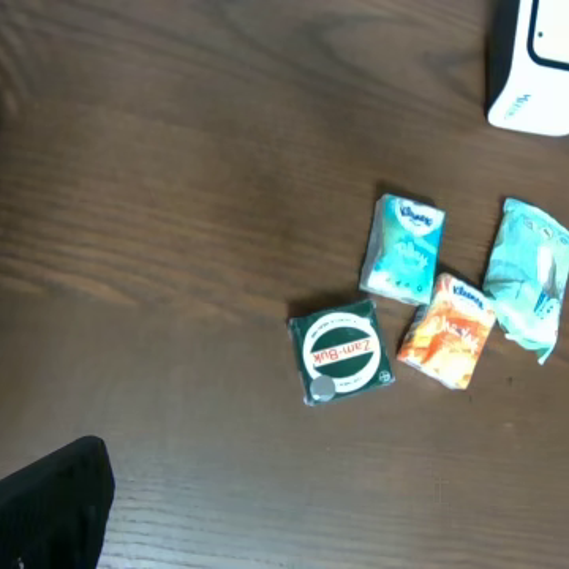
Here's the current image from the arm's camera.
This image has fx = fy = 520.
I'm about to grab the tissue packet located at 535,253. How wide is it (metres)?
0.060 metres
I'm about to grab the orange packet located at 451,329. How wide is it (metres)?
0.053 metres
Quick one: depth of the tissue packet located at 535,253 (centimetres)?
39.9 centimetres
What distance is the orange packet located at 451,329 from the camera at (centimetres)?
37.5 centimetres
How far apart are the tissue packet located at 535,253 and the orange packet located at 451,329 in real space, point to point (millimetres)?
93 millimetres
